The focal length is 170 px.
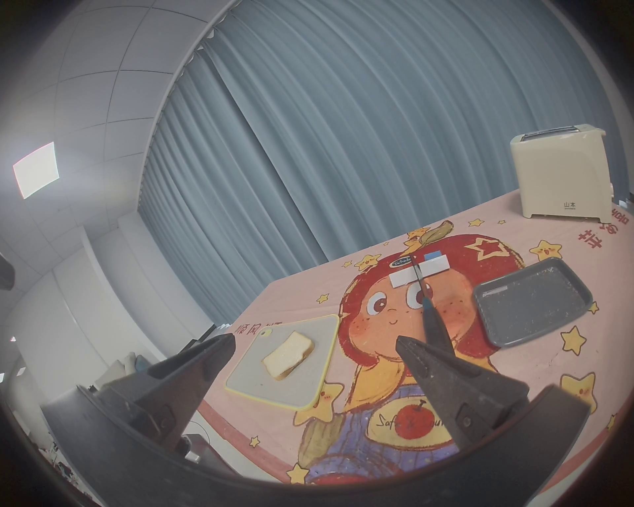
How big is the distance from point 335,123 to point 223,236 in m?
1.408

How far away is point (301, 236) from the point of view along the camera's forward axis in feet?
3.898

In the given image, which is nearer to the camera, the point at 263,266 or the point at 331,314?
the point at 331,314

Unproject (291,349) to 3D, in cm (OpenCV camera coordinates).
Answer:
(-5.0, 18.4, 30.0)

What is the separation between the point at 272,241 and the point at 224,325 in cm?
231.3

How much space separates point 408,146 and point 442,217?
432 mm

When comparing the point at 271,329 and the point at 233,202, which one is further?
the point at 233,202

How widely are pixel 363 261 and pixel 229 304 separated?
7.561 ft

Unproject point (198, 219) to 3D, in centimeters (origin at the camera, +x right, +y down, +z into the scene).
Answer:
(-127.4, -35.9, 161.1)

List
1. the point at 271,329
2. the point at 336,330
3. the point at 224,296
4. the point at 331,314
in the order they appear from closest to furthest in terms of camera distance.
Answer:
the point at 336,330 < the point at 331,314 < the point at 271,329 < the point at 224,296

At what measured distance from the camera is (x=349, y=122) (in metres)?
0.781

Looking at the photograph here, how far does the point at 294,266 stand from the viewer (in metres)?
1.398

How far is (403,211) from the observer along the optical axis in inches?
35.57

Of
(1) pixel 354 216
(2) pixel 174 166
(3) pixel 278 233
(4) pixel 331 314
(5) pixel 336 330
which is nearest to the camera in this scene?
(5) pixel 336 330

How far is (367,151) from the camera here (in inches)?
32.44

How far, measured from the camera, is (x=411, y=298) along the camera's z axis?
268 mm

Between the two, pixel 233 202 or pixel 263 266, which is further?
pixel 263 266

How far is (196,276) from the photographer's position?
2266 mm

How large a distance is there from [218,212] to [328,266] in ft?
4.409

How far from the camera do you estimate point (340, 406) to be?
0.550 feet

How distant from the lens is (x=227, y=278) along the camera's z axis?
189.1cm

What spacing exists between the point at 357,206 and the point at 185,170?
1.702m

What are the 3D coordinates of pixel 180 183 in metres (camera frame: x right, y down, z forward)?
(-1.475, -0.757, 1.475)
